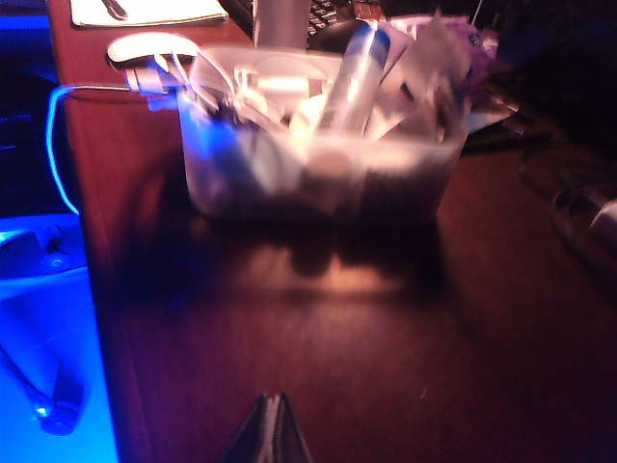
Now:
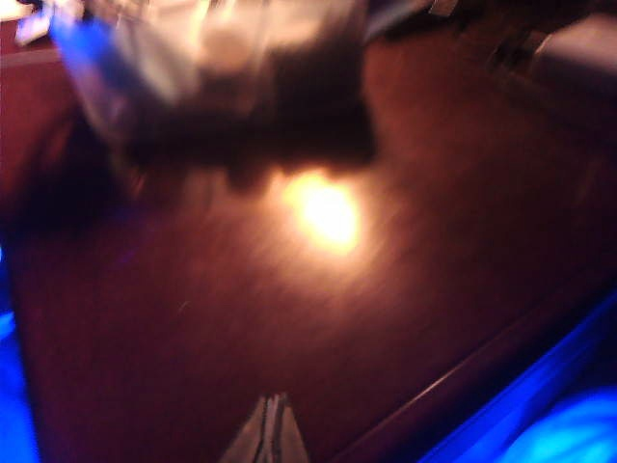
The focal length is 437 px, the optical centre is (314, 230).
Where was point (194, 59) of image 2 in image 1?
[300, 166]
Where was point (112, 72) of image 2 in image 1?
[225, 163]
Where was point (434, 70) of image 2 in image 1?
[501, 197]
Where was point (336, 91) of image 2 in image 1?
[415, 210]
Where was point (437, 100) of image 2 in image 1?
[501, 234]
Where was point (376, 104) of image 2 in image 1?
[445, 224]
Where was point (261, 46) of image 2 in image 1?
[362, 167]
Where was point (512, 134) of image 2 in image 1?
[566, 292]
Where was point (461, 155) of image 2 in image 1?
[519, 306]
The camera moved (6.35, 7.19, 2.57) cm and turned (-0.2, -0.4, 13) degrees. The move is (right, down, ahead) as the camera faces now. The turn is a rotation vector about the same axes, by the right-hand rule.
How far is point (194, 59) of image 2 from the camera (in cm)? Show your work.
In image 1: (300, 166)
Lens distortion: small
With the camera's turn undone = (300, 166) rotated by (0.2, 0.4, -13) degrees = (289, 169)
Parallax in y = 169 - 59 = 110 px
Pixels from centre = 169 - 230 = -61 px
Depth = (focal length * move down - pixels from centre * move ahead) / parallax = (437 * 7.19 - (-61) * 2.57) / 110 = (3142.03 - (-156.77)) / 110 = 3298.8 / 110 = 30.0 cm
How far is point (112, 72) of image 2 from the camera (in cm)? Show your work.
In image 1: (225, 163)
Lens distortion: small
With the camera's turn undone = (225, 163) rotated by (0.2, 0.4, -13) degrees = (215, 183)
Parallax in y = 183 - 72 = 111 px
Pixels from centre = 183 - 230 = -47 px
Depth = (focal length * move down - pixels from centre * move ahead) / parallax = (437 * 7.19 - (-47) * 2.57) / 111 = (3142.03 - (-120.79)) / 111 = 3262.82 / 111 = 29.4 cm
